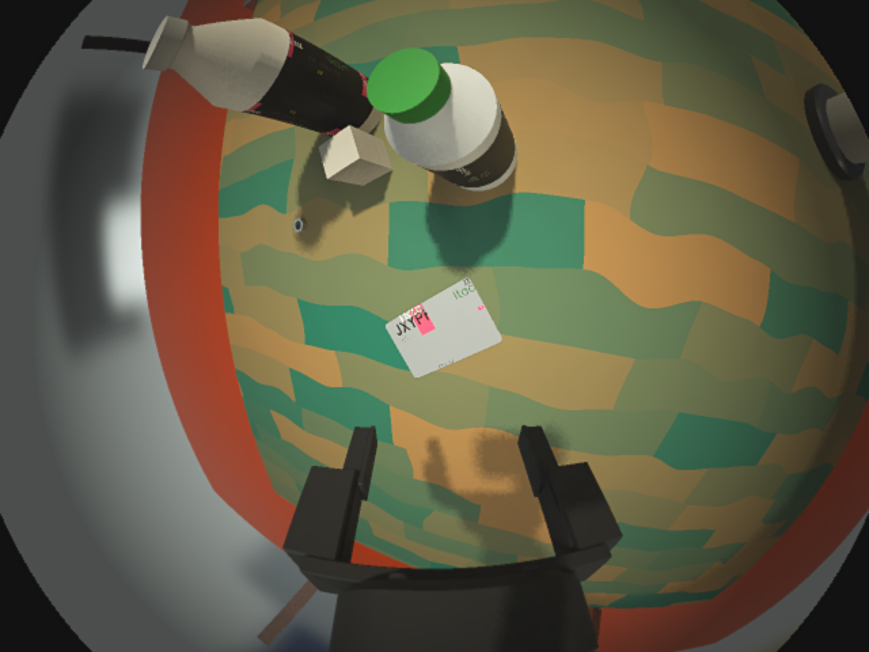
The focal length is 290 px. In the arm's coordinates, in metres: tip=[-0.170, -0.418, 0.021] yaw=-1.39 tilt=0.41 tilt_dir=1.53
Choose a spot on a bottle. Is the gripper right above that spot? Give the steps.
Bottle: at (443, 118)
Where the gripper would land: (494, 354)
Gap right in the picture ≈ -0.009 m
Gap up in the picture ≈ 0.135 m
Picture right, in the arm's axes = (cos(yaw), sin(yaw)) = (cos(-1.39), sin(-1.39)) = (0.180, -0.984)
Picture up, in the arm's axes = (-sin(yaw), cos(yaw)) = (0.984, 0.180)
Move = gap right * picture right + gap up * picture up = -0.009 * (0.180, -0.984) + 0.135 * (0.984, 0.180) = (0.131, 0.033) m
New position = tip + move = (-0.170, -0.418) + (0.131, 0.033) = (-0.039, -0.385) m
Length of the move = sqrt(0.131^2 + 0.033^2) = 0.135 m
Lined up (within 0.02 m)? 0.135 >= 0.02, so no
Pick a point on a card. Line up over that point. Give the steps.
Card: at (444, 329)
Where the gripper would land: (494, 354)
Gap right in the picture ≈ -0.040 m
Gap up in the picture ≈ 0.013 m
Picture right, in the arm's axes = (cos(yaw), sin(yaw)) = (cos(-1.39), sin(-1.39)) = (0.180, -0.984)
Picture up, in the arm's axes = (-sin(yaw), cos(yaw)) = (0.984, 0.180)
Move = gap right * picture right + gap up * picture up = -0.040 * (0.180, -0.984) + 0.013 * (0.984, 0.180) = (0.006, 0.042) m
New position = tip + move = (-0.170, -0.418) + (0.006, 0.042) = (-0.164, -0.376) m
Length of the move = sqrt(0.006^2 + 0.042^2) = 0.042 m
Already lined up (within 0.02 m)? 0.042 >= 0.02, so no
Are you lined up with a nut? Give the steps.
Nut: at (298, 224)
Where the gripper would land: (494, 354)
Gap right in the picture ≈ -0.194 m
Gap up in the picture ≈ 0.101 m
Picture right, in the arm's axes = (cos(yaw), sin(yaw)) = (cos(-1.39), sin(-1.39)) = (0.180, -0.984)
Picture up, in the arm's axes = (-sin(yaw), cos(yaw)) = (0.984, 0.180)
Move = gap right * picture right + gap up * picture up = -0.194 * (0.180, -0.984) + 0.101 * (0.984, 0.180) = (0.064, 0.209) m
New position = tip + move = (-0.170, -0.418) + (0.064, 0.209) = (-0.106, -0.209) m
Length of the move = sqrt(0.064^2 + 0.209^2) = 0.219 m
Lined up (within 0.02 m)? 0.219 >= 0.02, so no
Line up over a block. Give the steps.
Block: at (355, 156)
Where the gripper would land: (494, 354)
Gap right in the picture ≈ -0.091 m
Gap up in the picture ≈ 0.142 m
Picture right, in the arm's axes = (cos(yaw), sin(yaw)) = (cos(-1.39), sin(-1.39)) = (0.180, -0.984)
Picture up, in the arm's axes = (-sin(yaw), cos(yaw)) = (0.984, 0.180)
Move = gap right * picture right + gap up * picture up = -0.091 * (0.180, -0.984) + 0.142 * (0.984, 0.180) = (0.123, 0.115) m
New position = tip + move = (-0.170, -0.418) + (0.123, 0.115) = (-0.047, -0.303) m
Length of the move = sqrt(0.123^2 + 0.115^2) = 0.168 m
Already lined up (within 0.02 m)? 0.168 >= 0.02, so no
